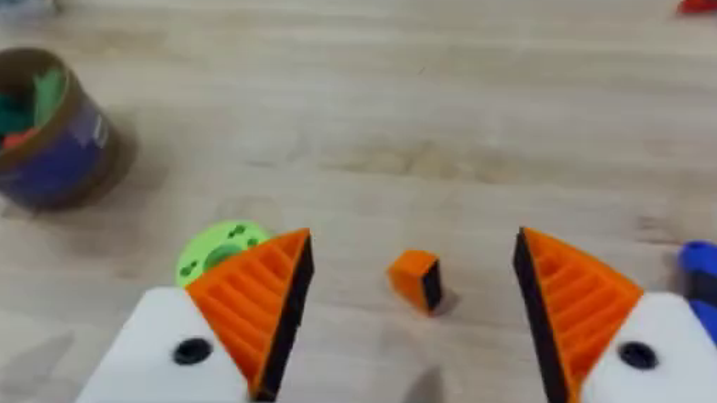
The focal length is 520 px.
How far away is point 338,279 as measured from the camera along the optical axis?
0.451 m

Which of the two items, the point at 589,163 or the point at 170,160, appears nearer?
the point at 589,163

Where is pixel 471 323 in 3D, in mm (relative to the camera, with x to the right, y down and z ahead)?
(92, 99, 411)

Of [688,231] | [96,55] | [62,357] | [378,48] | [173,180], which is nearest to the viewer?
[688,231]

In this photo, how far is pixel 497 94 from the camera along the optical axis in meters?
0.532

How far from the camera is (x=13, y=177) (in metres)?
0.481

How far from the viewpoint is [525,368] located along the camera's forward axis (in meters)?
0.386

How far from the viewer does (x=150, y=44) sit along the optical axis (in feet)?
2.165

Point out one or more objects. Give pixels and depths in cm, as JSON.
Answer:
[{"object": "bucket", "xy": [34, 137], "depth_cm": 46.2}]

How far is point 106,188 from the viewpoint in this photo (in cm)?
54.8

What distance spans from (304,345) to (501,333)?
0.160 m

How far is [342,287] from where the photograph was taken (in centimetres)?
44.6

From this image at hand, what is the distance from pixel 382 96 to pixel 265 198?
0.544ft

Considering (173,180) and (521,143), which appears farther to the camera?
(173,180)

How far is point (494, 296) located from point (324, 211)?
0.573 feet

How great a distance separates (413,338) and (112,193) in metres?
0.340

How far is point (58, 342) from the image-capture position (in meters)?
0.466

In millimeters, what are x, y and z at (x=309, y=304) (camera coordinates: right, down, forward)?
(-42, 88, 443)
